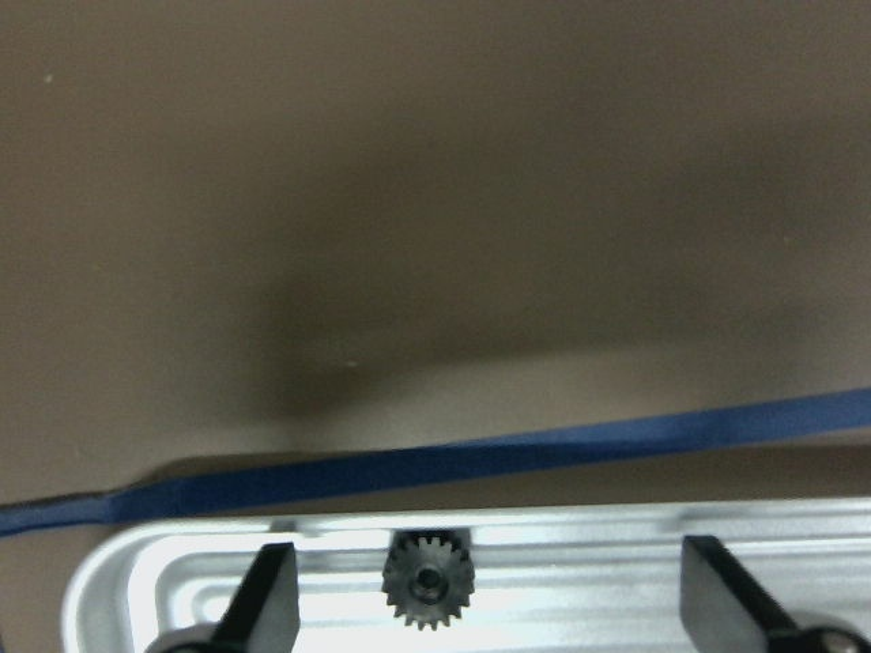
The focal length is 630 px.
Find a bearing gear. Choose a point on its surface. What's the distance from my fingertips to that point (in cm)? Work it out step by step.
Where the fingertips would meet: pixel (484, 554), depth ≈ 16.0 cm
Bearing gear: pixel (428, 570), depth ≈ 14.9 cm
Forward = object depth − fingertip depth = 14.9 − 16.0 = -1.1 cm
Right of the fingertips ≈ -1.4 cm
Down from the fingertips ≈ 0.0 cm
Total distance = √(forward² + right² + down²) = √((-1.1)² + (-1.4)² + 0.0²) = 1.8 cm
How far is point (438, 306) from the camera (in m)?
0.151
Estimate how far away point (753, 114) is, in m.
0.144
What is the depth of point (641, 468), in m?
0.157
